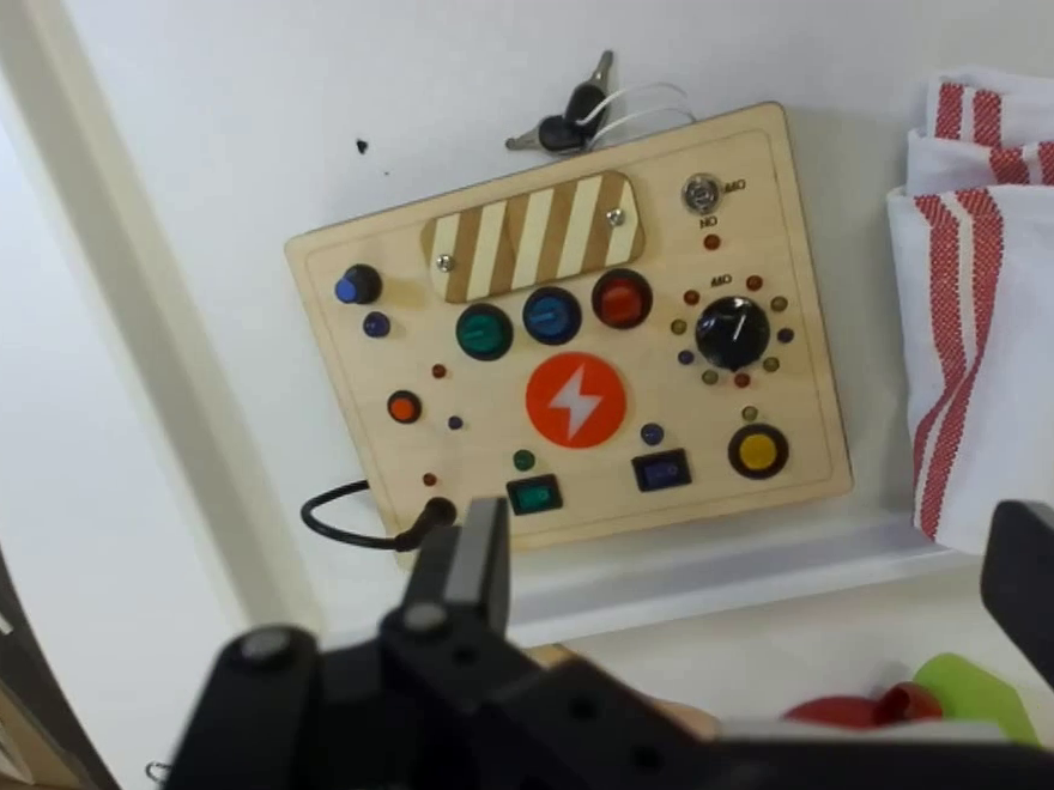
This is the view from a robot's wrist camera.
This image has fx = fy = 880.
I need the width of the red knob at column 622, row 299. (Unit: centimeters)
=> 2.2
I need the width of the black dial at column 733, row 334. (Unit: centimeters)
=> 2.6
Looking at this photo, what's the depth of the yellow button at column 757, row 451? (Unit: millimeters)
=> 338
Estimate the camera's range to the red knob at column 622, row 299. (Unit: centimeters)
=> 32.0
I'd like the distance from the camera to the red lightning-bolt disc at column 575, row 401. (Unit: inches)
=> 13.6
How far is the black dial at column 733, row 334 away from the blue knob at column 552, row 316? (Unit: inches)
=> 2.6
